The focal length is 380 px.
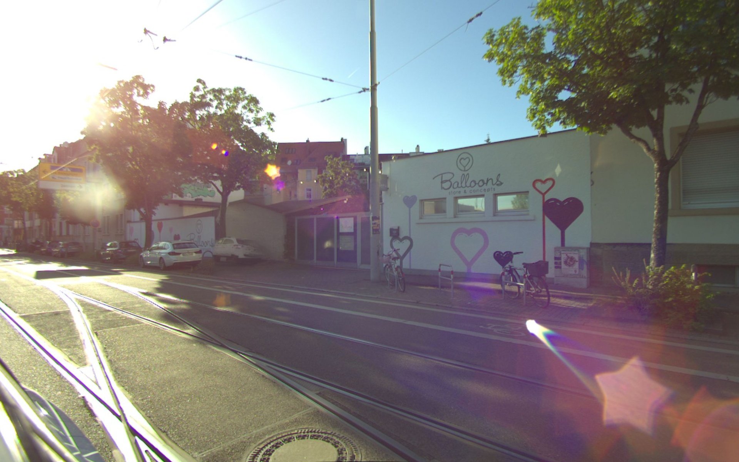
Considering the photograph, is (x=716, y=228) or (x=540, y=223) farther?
(x=540, y=223)

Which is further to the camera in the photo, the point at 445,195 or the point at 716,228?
the point at 445,195

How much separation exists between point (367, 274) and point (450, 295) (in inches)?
208

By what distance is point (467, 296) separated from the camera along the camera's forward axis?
9922 mm

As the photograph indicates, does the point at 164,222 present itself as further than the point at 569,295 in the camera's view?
Yes

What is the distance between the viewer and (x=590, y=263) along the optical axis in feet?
33.1

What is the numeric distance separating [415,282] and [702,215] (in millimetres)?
7310

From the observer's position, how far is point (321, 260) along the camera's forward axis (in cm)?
1746

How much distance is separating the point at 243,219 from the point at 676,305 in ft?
62.8

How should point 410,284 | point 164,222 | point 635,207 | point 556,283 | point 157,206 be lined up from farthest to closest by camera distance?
point 164,222, point 157,206, point 410,284, point 556,283, point 635,207

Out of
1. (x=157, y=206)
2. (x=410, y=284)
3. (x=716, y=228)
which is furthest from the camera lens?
(x=157, y=206)

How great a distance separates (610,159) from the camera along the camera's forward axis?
9.92 metres

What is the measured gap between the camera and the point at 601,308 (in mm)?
7723

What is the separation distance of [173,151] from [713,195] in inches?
698

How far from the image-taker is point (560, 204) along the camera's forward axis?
10643 millimetres

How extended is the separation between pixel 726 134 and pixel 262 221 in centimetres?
1773

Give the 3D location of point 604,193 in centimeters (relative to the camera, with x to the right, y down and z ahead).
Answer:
(628, -93, 1004)

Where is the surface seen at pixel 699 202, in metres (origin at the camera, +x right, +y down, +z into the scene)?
(7.80, -0.62, 8.91)

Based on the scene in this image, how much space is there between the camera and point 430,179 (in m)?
13.4

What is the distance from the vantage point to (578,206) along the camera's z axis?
1038 cm

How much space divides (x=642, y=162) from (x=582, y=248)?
2.47 meters

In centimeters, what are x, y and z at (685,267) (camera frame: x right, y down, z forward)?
(591, 68, 705)

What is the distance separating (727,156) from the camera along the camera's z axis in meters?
8.59
